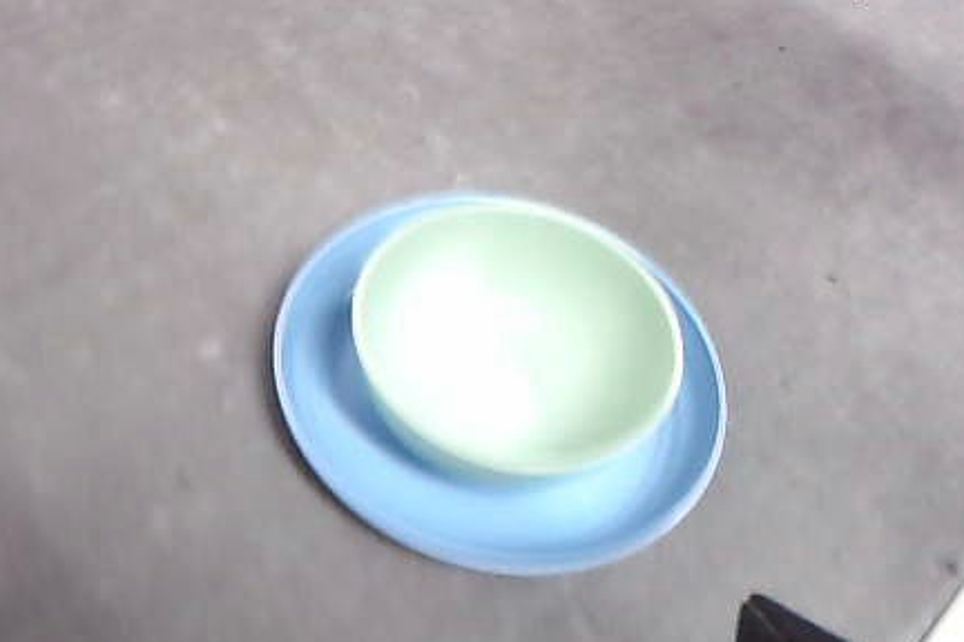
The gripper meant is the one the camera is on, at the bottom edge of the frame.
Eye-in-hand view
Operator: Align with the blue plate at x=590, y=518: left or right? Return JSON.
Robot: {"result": "right"}
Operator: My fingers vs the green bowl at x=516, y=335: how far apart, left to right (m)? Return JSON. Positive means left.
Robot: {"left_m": -0.071}
